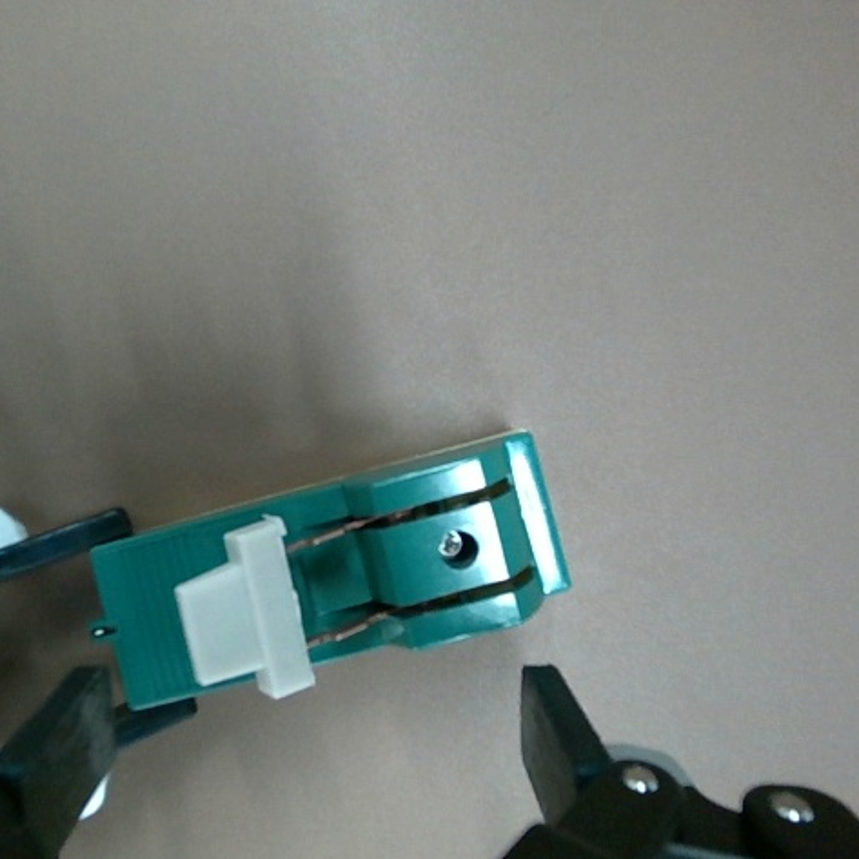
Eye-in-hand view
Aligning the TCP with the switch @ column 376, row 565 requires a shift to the right.
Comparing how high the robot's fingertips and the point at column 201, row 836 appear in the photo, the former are higher.
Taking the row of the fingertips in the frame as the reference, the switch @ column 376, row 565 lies above it.
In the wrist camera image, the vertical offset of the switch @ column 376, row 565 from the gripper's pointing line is 2.8 centimeters up.
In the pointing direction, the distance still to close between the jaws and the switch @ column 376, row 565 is 0.8 centimeters.
